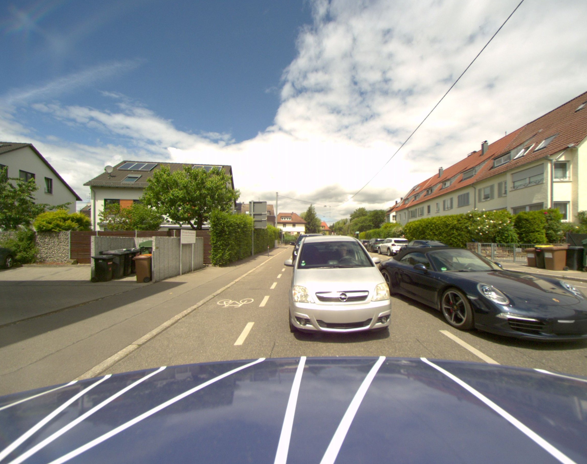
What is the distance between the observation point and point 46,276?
10660 millimetres

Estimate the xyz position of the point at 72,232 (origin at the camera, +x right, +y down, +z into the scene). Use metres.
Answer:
(-12.59, 0.04, 14.00)

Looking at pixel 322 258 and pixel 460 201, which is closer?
pixel 322 258

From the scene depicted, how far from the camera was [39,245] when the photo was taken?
13470mm

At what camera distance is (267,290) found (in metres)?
7.74

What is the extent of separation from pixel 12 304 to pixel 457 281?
10.4m

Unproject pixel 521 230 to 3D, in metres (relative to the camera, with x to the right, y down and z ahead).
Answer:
(16.06, -0.10, 15.73)

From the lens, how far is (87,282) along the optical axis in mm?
9188

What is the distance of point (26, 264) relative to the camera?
1327cm

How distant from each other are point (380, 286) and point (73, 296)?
857cm

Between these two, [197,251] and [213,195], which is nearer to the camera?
[197,251]

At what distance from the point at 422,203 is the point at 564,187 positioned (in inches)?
936

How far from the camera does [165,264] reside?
30.0ft

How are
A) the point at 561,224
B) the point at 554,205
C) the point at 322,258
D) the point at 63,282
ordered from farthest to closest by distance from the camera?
1. the point at 554,205
2. the point at 561,224
3. the point at 63,282
4. the point at 322,258

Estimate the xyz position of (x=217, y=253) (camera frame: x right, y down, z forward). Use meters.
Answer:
(-3.97, 1.15, 12.56)

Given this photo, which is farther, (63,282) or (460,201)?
(460,201)

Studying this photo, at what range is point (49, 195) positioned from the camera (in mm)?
26226

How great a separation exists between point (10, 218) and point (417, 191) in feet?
181

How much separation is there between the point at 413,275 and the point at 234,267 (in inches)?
417

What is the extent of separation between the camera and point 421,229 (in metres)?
21.8

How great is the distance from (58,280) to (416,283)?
12.7 metres

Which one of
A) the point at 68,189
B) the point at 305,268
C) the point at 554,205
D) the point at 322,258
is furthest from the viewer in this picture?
the point at 68,189

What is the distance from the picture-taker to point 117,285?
336 inches
